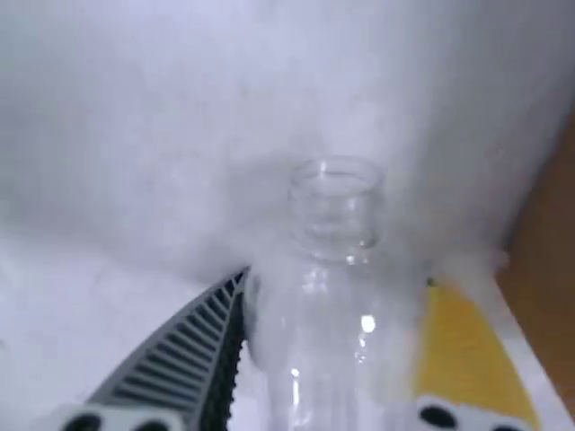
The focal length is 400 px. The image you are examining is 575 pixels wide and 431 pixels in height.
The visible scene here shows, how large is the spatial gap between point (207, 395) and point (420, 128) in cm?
7.6

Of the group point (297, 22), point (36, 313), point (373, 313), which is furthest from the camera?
point (36, 313)

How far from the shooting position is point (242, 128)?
3.80 inches

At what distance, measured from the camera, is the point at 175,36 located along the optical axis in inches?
3.38

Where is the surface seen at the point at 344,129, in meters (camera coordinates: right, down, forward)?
(0.013, -0.021, 0.097)

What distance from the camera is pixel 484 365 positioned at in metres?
0.09

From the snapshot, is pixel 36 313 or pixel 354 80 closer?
pixel 354 80

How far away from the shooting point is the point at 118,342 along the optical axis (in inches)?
5.24

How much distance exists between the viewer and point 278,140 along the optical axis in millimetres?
98

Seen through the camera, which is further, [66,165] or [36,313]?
[36,313]

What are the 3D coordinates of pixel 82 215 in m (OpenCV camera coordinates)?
(-0.055, 0.000, 0.108)

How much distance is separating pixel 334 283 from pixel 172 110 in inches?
2.32

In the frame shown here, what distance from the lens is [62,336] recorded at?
0.13m

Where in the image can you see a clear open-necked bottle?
(334, 216)

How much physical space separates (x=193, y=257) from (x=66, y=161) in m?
0.04

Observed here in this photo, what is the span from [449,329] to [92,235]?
3.76 inches

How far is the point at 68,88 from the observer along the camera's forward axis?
9.1 cm

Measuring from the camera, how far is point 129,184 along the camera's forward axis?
10.4 cm
